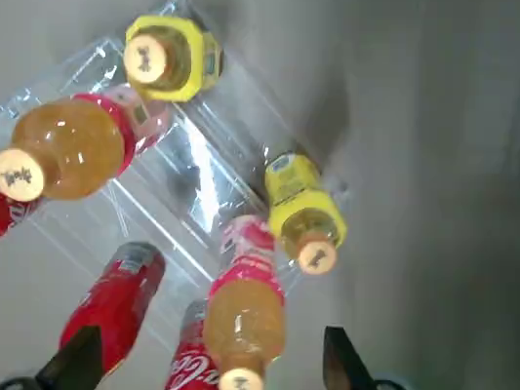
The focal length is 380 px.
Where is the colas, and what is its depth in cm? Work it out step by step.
Position in the image: (118, 303)
Endpoints: (90, 288), (144, 319)
Span in the image = √((144 - 90)² + (319 - 288)²) = 62 px
True span ≈ 5.1 cm
Distance = focal length × true span / span in the image = 380 × 5.1 / 62 = 31.3 cm
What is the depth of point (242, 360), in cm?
24.6
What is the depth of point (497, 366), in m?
0.588
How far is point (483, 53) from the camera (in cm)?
42.6
